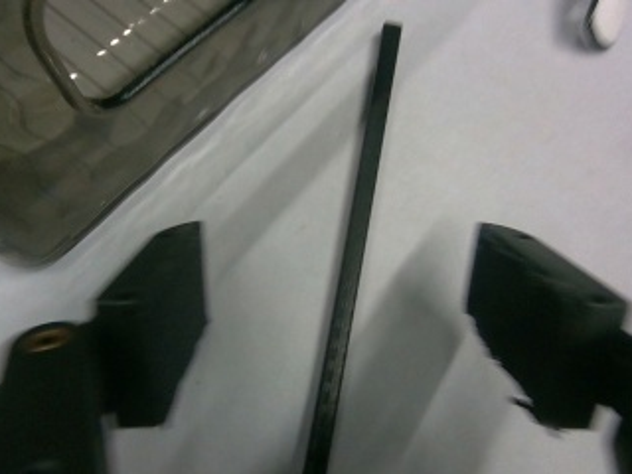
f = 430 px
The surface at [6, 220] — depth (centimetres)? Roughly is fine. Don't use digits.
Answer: eight centimetres
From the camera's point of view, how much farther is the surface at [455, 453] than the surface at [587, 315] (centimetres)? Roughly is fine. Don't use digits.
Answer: four centimetres
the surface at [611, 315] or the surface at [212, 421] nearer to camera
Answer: the surface at [611, 315]
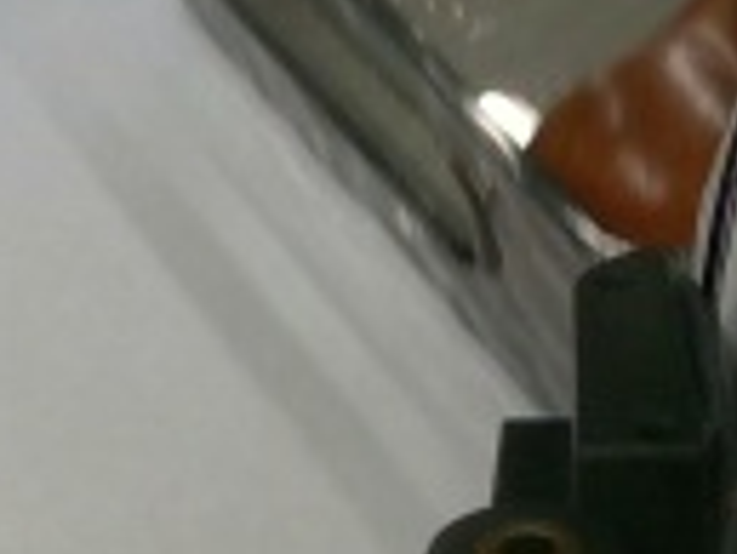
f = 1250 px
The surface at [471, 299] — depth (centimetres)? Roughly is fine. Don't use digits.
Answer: twenty centimetres
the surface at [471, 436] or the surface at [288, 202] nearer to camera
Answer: the surface at [471, 436]
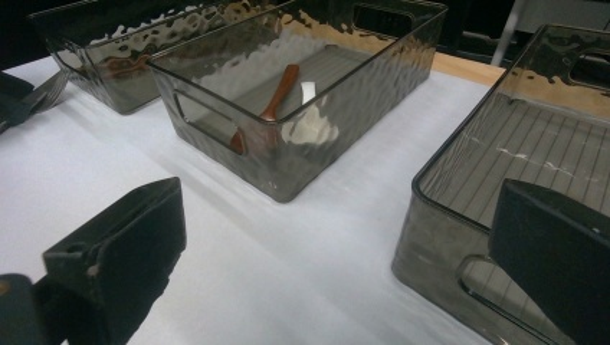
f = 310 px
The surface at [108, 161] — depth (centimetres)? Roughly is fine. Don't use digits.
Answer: twenty-eight centimetres
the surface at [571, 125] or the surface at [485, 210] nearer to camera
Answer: the surface at [485, 210]
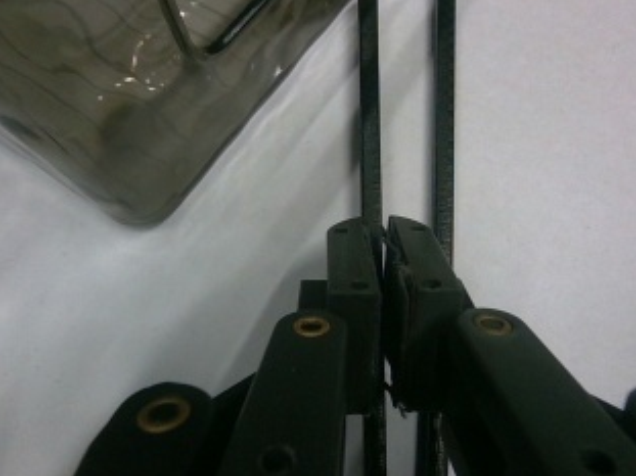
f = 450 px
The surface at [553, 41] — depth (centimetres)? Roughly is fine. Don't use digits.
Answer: fourteen centimetres
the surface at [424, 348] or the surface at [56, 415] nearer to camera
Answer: the surface at [424, 348]
